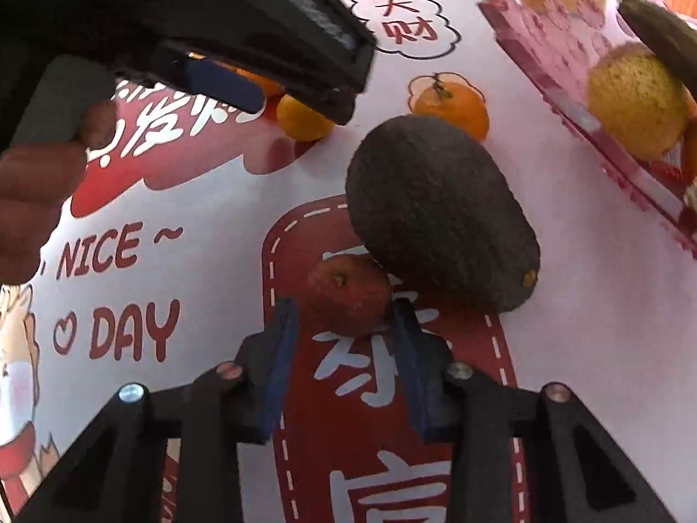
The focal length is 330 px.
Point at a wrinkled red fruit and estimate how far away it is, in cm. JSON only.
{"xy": [349, 288], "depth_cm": 11.3}
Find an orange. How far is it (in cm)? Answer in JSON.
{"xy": [301, 124], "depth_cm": 17.4}
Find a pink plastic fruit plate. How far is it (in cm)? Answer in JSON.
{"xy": [555, 44], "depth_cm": 16.2}
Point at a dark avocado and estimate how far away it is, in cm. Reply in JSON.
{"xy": [434, 210], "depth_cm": 9.9}
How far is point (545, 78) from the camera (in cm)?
9.4
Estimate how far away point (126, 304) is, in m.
0.155
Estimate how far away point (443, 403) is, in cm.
6.9
